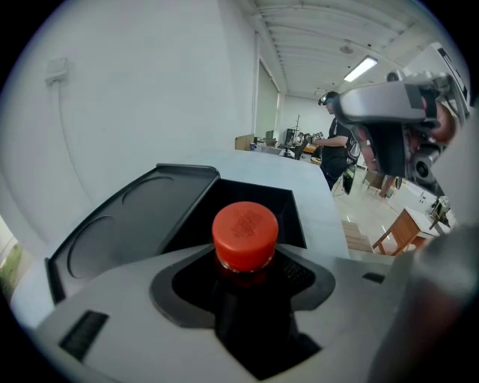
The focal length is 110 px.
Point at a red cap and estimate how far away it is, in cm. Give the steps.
Position in the image: (245, 236)
Opposite edges: (212, 237), (278, 237)
Size in the image = 278 − 212 = 66 px
Actual size ≈ 4.4 cm
Distance from the camera = focal length × actual size ÷ size in the image = 110 × 4.4 ÷ 66 = 7.3 cm
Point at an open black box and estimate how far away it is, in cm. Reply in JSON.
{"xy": [259, 199], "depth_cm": 18.8}
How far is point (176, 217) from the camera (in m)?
0.104
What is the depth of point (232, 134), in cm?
122.5
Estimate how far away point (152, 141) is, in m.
0.468
